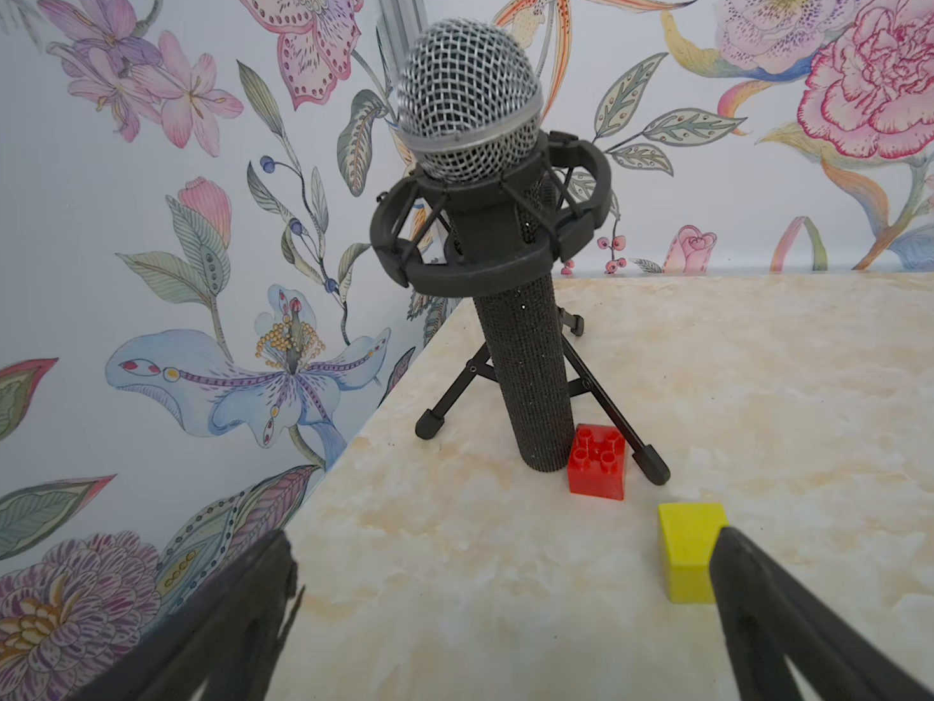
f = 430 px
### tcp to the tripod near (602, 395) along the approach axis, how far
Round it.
Still 15 centimetres.

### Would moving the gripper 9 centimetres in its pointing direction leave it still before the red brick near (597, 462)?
yes

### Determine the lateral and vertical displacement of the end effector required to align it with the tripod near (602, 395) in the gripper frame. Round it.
Move 6 centimetres right and 7 centimetres down.

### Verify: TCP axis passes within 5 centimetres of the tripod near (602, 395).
no

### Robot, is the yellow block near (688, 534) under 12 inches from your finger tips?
yes

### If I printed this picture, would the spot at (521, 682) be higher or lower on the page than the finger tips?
In the picture, the spot at (521, 682) appears lower than the finger tips.

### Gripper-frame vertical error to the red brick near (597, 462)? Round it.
Shift 10 centimetres down.

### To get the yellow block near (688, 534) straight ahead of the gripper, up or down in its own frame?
Shift down.

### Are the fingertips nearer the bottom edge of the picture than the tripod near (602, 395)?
Yes.

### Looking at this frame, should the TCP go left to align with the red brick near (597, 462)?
no

